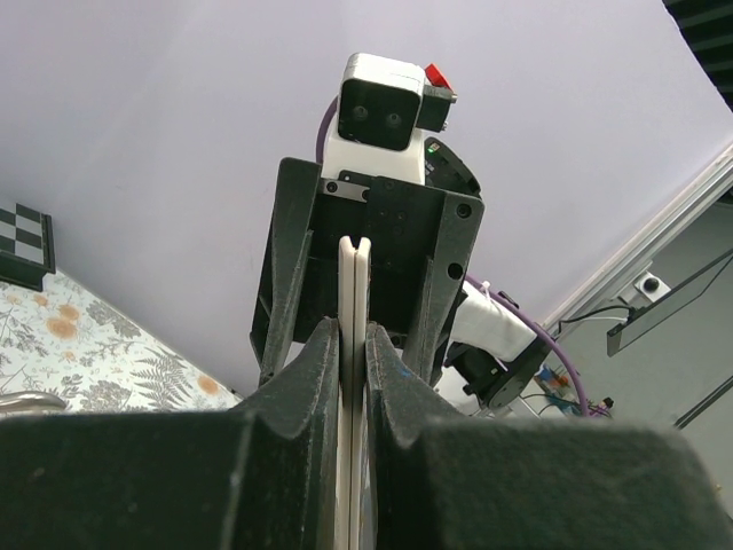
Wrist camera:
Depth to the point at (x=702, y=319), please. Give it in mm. 2818 mm
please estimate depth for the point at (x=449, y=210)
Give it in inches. 9.1 in
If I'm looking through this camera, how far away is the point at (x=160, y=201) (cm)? 74.1 cm
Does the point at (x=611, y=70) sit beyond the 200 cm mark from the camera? No
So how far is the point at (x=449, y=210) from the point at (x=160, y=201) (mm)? 639 mm
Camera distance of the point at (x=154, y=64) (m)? 0.682 m
